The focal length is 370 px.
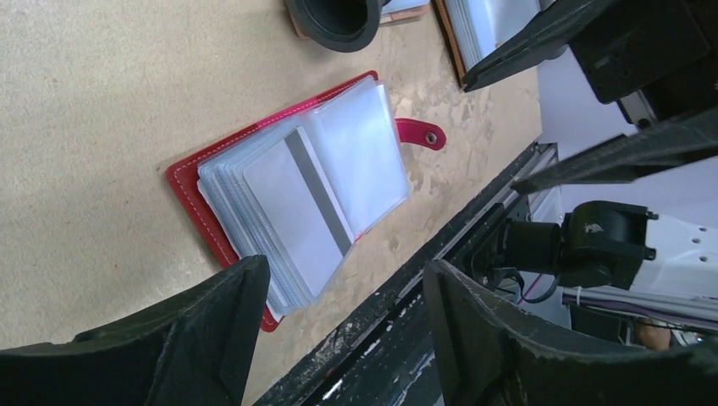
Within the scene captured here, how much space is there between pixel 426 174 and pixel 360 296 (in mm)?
133

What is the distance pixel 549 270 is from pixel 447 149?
19.1cm

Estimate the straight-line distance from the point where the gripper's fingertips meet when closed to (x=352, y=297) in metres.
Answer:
0.132

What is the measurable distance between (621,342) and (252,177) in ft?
2.913

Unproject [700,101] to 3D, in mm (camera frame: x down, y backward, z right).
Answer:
(-47, -164, 153)

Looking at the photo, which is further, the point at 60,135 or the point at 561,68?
the point at 561,68

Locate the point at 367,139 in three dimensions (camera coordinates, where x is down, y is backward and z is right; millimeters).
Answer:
(-44, -243, 2)

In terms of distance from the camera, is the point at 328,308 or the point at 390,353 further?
the point at 390,353

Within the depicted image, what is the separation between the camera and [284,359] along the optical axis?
225 millimetres

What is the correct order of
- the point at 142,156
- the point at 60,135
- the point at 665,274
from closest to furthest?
the point at 60,135, the point at 142,156, the point at 665,274

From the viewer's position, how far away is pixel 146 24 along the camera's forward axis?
6.38 inches

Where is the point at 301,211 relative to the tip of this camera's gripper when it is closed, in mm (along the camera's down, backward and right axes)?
(-20, -57, -28)

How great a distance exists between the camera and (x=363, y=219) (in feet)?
0.842

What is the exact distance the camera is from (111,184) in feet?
0.506

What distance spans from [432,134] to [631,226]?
249mm

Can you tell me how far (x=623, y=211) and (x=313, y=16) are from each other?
1.201ft

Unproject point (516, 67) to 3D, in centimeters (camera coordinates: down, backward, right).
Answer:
(-6.3, -16.6, 7.0)

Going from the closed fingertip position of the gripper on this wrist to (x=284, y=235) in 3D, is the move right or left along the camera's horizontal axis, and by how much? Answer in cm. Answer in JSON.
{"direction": "left", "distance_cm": 3.4}

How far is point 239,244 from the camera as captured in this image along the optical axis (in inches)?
7.28

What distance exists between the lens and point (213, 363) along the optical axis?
0.095 m

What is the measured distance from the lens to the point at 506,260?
454 mm

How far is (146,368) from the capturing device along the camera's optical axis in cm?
6.5

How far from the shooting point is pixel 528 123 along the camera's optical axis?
566 mm

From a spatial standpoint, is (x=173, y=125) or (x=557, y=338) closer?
(x=557, y=338)

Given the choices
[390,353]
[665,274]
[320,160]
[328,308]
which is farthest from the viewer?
[665,274]

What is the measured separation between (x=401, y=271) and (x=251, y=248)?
0.164 m

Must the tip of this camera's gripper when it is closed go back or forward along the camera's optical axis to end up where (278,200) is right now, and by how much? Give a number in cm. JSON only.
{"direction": "forward", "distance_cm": 4.3}
